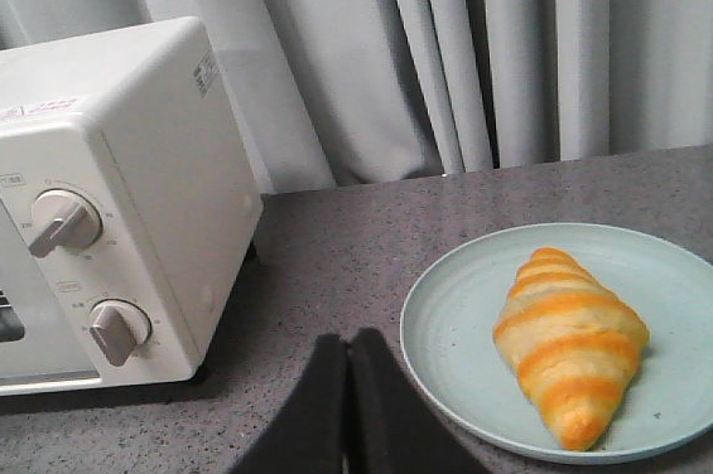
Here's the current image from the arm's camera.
| width (the bread) | 0.081 m |
| the plate depth | 0.336 m |
| line length the plate at 695,373 to the bread at 572,342 | 0.073 m |
| the bread depth | 0.325 m |
